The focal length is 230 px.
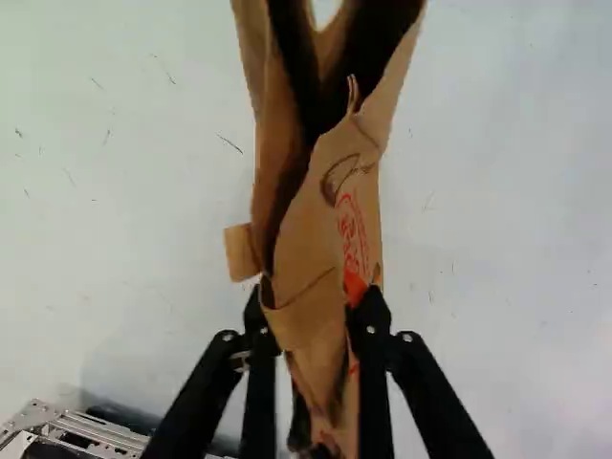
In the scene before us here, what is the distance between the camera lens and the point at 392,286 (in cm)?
43.5

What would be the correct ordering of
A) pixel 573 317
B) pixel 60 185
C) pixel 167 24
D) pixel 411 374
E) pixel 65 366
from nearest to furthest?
pixel 411 374 → pixel 167 24 → pixel 60 185 → pixel 65 366 → pixel 573 317

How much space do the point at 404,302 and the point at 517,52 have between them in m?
0.46

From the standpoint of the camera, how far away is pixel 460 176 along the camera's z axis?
39.3cm

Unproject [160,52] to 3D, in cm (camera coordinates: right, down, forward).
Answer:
(-22.7, -27.3, 32.3)

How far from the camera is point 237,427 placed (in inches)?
19.52

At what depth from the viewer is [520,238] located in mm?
427

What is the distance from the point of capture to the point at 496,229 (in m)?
0.42

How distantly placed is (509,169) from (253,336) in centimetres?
49.4

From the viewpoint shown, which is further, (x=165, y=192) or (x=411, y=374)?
(x=165, y=192)

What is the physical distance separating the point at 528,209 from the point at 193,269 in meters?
0.62

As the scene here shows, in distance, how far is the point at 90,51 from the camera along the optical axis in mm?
315

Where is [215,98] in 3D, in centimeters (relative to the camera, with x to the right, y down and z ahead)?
(-15.2, -21.4, 34.3)

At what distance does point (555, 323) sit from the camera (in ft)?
1.57

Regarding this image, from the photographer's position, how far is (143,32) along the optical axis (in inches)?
12.41

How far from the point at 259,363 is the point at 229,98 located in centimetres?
37.6

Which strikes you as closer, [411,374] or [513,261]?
[411,374]

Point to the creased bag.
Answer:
(311, 239)
